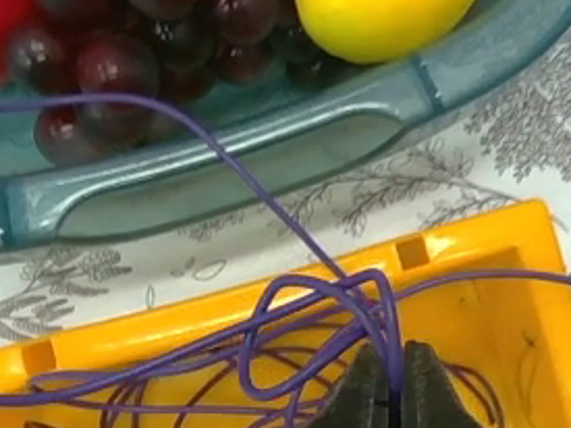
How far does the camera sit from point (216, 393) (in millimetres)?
263

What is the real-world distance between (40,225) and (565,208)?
0.555 ft

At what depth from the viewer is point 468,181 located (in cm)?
27.2

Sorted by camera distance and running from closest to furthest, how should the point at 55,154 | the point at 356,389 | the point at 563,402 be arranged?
the point at 356,389 < the point at 563,402 < the point at 55,154

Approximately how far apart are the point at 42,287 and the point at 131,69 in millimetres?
96

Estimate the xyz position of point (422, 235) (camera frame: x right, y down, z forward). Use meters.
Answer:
(0.033, 0.005, 0.192)

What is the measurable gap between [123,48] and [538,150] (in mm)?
141

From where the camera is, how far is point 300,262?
27.2 cm

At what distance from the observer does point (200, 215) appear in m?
0.207

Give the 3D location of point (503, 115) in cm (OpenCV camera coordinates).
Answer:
(7.5, -3.4, 27.4)

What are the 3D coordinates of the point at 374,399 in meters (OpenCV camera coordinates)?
(0.012, 0.025, 0.110)

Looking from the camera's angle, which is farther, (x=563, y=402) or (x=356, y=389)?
(x=563, y=402)

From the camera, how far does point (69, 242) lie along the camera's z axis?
7.78 inches

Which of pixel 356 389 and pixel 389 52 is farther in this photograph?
pixel 389 52

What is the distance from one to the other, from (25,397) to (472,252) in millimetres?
105

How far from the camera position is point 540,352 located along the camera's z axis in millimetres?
195

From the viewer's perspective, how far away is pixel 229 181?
0.658 feet

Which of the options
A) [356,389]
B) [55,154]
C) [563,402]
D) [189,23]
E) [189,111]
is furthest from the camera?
[189,111]

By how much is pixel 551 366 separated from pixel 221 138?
0.312ft

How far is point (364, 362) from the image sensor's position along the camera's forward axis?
12.9cm

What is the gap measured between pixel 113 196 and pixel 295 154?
43mm

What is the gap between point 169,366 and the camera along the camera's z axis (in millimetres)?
194

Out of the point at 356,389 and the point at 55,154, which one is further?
the point at 55,154
